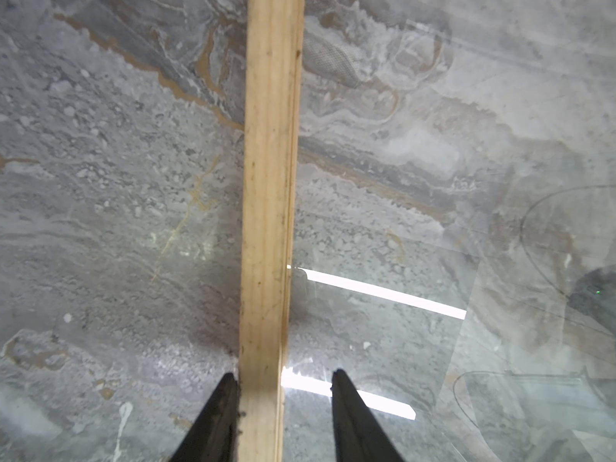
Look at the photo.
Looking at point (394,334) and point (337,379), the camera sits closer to point (337,379).
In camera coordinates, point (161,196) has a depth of 0.094 m.
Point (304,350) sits 0.116 m from the camera.
